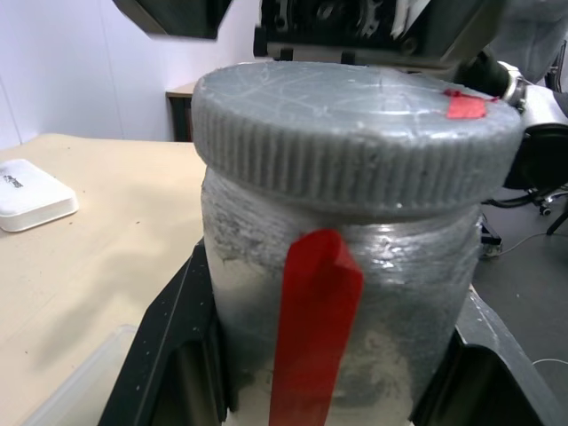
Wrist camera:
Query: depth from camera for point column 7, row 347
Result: 0.230 metres
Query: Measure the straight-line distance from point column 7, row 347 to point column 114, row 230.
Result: 0.154 metres
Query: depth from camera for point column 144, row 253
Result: 0.330 metres
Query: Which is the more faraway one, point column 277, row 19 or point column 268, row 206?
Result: point column 277, row 19
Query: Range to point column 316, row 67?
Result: 0.074 metres
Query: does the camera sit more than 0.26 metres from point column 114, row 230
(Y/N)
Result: Y
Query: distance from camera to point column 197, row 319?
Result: 0.061 metres
